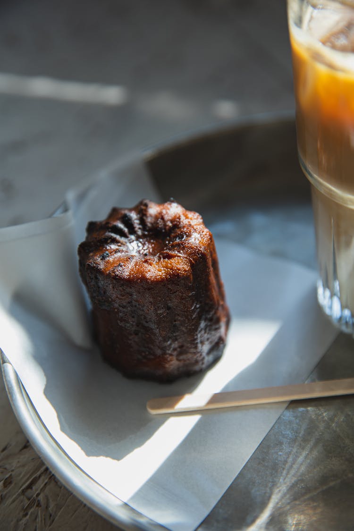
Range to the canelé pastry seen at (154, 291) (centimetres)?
roughly 32.1 centimetres
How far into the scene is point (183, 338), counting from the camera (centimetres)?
roughly 33.6 centimetres
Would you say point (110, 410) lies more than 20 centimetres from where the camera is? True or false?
true
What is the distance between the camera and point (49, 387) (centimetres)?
roughly 33.4 centimetres
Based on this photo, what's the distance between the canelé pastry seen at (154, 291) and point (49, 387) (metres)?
roughly 0.053 metres
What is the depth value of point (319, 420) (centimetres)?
roughly 32.5 centimetres
